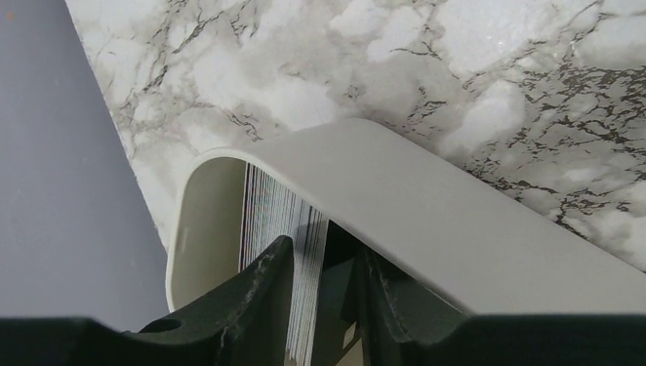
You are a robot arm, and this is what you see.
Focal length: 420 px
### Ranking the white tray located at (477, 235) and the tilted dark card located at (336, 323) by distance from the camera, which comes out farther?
the tilted dark card

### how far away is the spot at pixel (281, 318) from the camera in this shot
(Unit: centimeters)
11.1 centimeters

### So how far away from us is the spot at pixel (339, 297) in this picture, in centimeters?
16.0 centimeters

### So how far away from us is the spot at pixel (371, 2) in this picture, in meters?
0.172 meters

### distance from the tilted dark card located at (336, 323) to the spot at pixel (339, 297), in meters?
0.013 meters

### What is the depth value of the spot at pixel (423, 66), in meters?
0.167 meters

